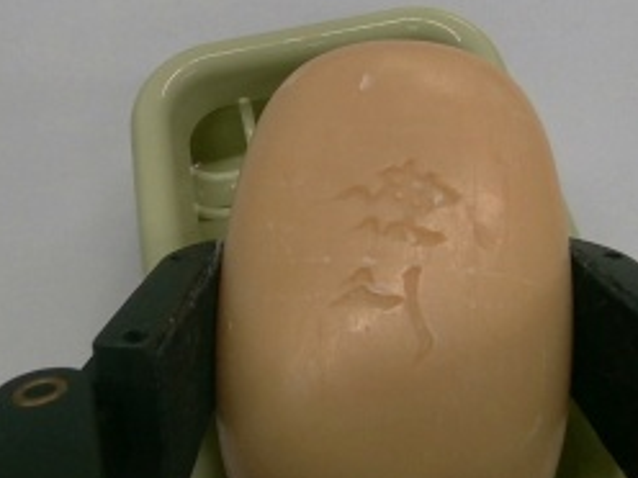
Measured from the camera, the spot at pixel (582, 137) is 155 mm away.
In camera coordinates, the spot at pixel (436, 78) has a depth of 87 mm.
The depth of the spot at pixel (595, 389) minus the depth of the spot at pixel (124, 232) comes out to -68 mm.
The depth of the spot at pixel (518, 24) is 172 mm.
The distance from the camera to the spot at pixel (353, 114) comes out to 86 mm.
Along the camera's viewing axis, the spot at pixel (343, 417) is 71 mm out.
